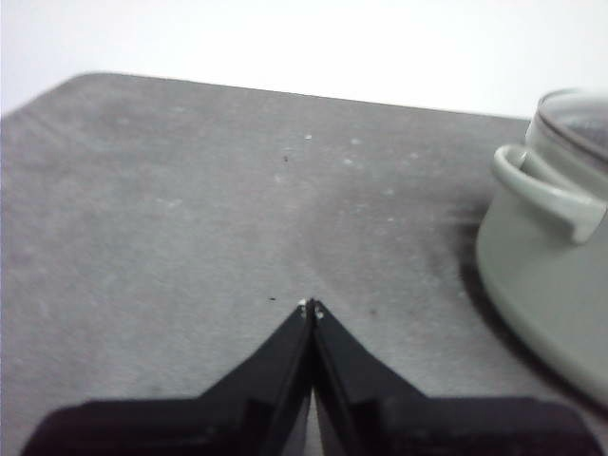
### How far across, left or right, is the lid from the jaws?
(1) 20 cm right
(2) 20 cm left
1

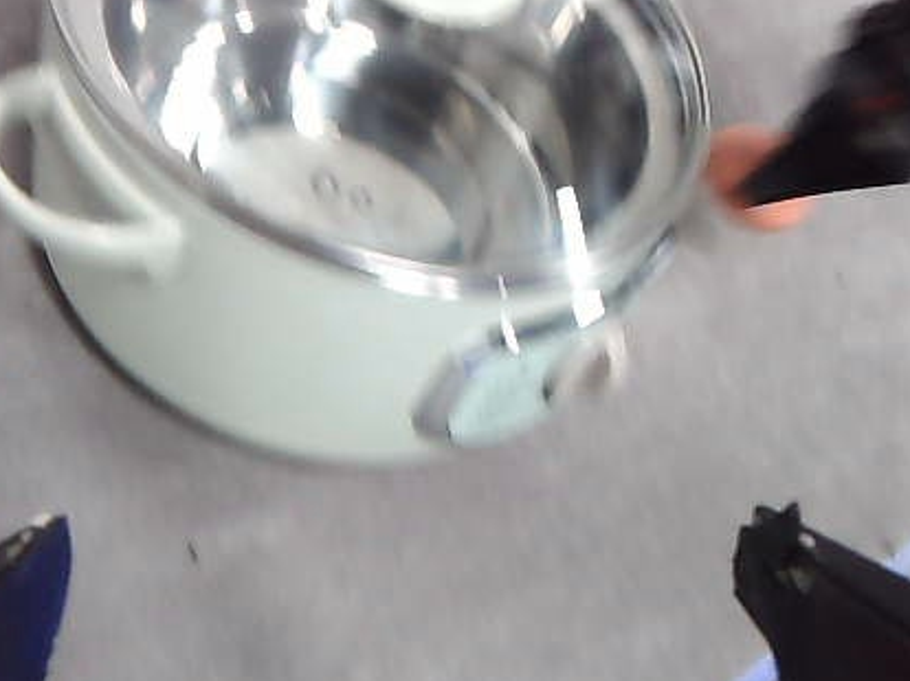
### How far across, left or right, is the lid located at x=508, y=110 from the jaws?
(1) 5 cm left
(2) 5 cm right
2

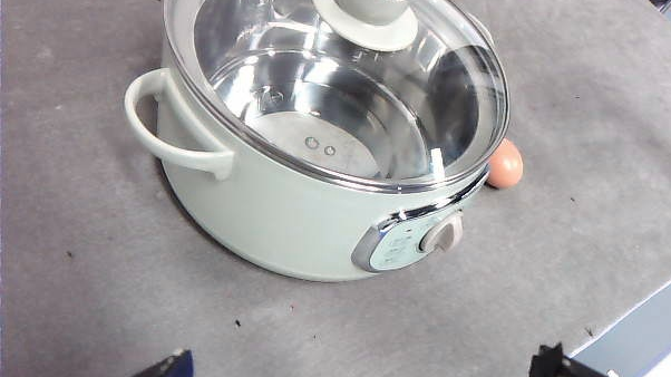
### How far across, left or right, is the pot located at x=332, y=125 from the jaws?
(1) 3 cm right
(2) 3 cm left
2

